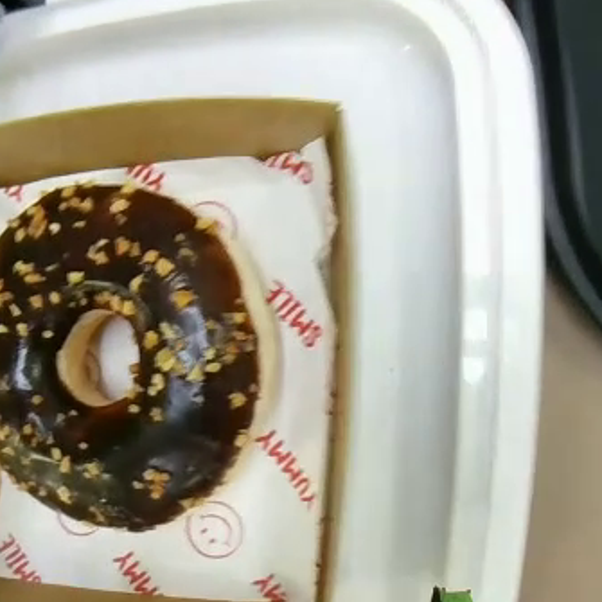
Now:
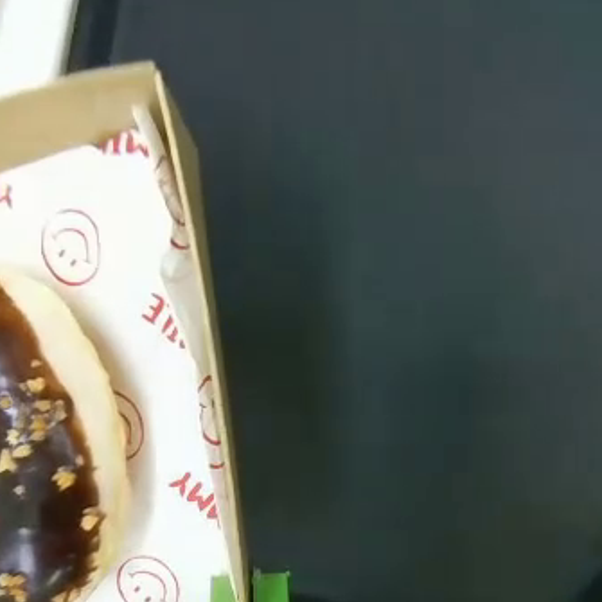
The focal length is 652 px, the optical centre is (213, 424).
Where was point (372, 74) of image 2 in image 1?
out of view
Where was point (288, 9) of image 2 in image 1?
out of view
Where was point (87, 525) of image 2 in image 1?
moved
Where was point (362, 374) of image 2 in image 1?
out of view
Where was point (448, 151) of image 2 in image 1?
out of view
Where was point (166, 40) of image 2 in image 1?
out of view
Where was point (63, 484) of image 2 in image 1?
moved
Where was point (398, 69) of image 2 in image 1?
out of view
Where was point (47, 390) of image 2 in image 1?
moved
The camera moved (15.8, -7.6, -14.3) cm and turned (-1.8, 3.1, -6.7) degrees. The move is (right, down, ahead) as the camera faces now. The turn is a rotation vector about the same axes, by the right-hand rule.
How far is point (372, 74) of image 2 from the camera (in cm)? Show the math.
Match in image 1: out of view, so can't triangulate
Depth by eye ≈ 22.8 cm
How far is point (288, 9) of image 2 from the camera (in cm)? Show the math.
Match in image 1: out of view, so can't triangulate
Depth by eye ≈ 23.0 cm
